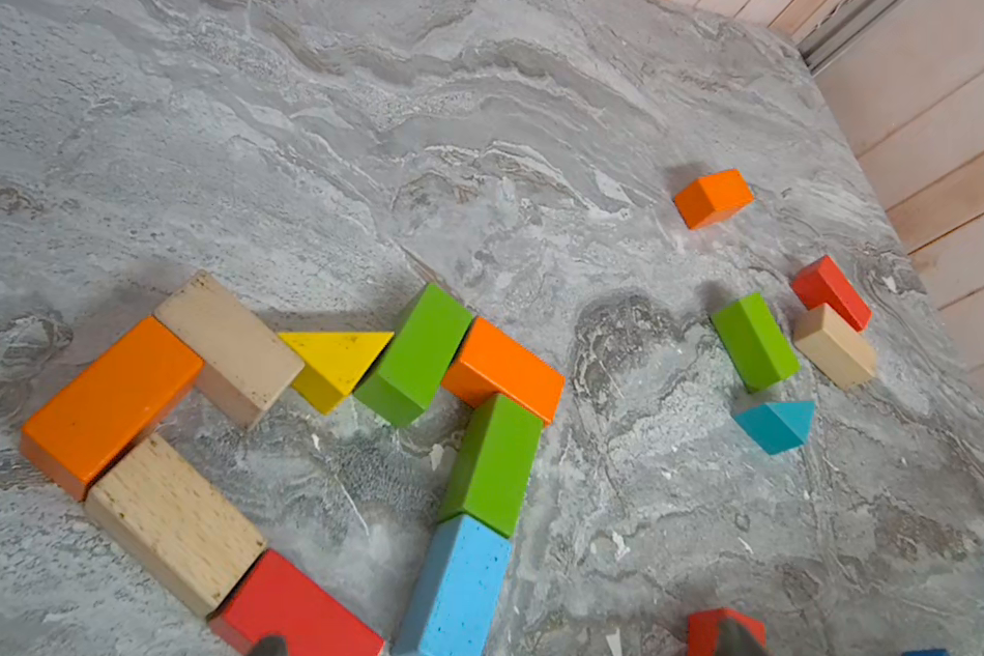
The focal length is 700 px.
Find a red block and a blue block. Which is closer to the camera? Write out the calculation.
Red block: pixel (282, 605), depth ≈ 25.9 cm
Blue block: pixel (454, 601), depth ≈ 29.2 cm
Depths: 25.9 < 29.2
Closer to the camera: red block
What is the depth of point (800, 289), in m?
0.58
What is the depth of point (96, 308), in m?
0.30
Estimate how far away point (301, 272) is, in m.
0.35
